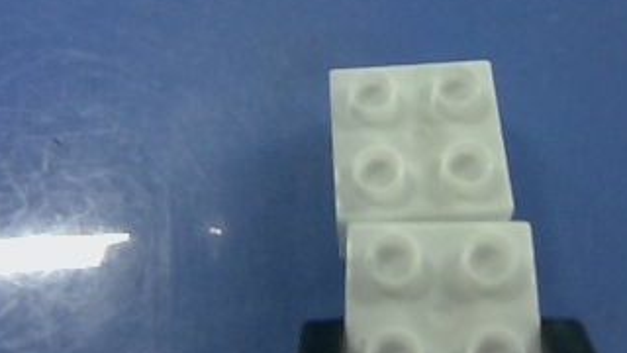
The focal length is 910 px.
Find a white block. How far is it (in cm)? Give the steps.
Position in the image: (441, 312)
Edges: (345, 328), (537, 328)
Span in pixels = 537 - 345 = 192 px
True span ≈ 3.1 cm
Distance from the camera = focal length * true span / span in pixels = 910 * 3.1 / 192 = 14.7 cm
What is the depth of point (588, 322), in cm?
17.2
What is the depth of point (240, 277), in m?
0.177
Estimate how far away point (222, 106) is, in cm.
19.8
